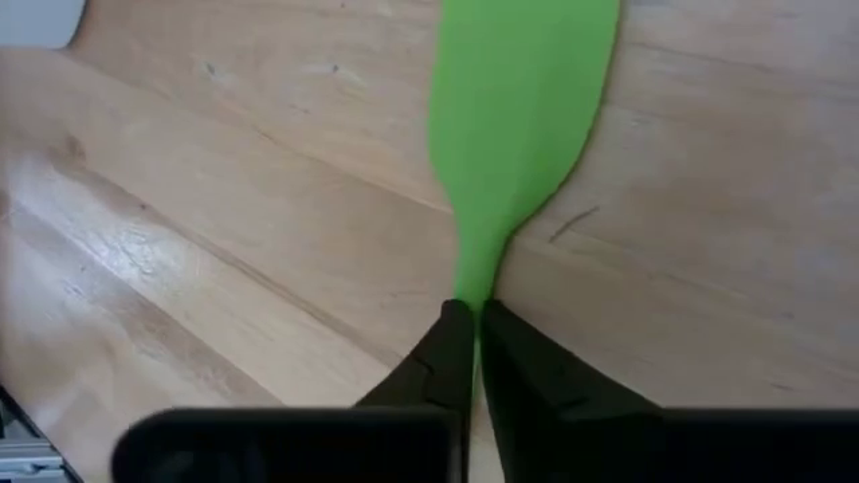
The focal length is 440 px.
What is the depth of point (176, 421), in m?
0.04
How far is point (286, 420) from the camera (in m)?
0.04
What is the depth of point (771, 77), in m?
0.07
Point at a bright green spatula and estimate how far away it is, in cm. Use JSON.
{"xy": [524, 58], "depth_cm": 8.8}
